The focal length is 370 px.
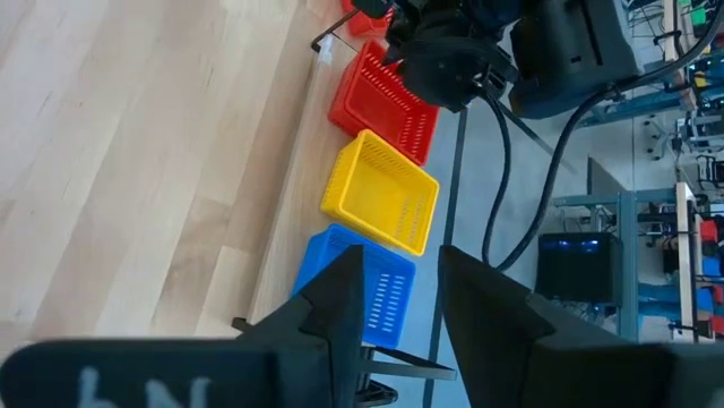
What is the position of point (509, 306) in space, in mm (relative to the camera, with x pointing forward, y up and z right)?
(68, -20, 28)

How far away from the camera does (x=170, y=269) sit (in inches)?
15.77

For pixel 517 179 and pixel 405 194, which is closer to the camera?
pixel 405 194

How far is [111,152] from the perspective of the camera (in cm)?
37.4

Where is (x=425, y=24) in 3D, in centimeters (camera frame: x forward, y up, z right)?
(30.4, 14.8, 5.5)

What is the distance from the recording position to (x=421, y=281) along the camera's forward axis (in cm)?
194.0

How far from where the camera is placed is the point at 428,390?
1918 millimetres

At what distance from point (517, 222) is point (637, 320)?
96.0cm

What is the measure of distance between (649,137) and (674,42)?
322.5 centimetres

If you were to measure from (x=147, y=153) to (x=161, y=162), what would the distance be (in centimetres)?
1.6

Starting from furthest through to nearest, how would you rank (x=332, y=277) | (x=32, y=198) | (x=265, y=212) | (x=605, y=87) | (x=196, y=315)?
(x=265, y=212), (x=196, y=315), (x=32, y=198), (x=605, y=87), (x=332, y=277)

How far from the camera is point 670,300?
8.008 feet

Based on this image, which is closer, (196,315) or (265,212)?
(196,315)

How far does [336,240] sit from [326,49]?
0.881 ft

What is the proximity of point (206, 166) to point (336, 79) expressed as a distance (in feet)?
0.70

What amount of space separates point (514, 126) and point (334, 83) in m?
2.56

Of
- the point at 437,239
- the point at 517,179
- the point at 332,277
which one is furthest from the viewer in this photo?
the point at 517,179

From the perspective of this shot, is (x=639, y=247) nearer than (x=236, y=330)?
No

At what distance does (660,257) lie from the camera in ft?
9.09

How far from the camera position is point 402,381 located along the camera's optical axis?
1800mm

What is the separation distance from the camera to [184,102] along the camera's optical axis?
424 millimetres

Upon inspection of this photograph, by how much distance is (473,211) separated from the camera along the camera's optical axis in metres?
2.30

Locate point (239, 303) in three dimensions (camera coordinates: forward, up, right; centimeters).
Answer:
(44.5, -12.4, -14.8)
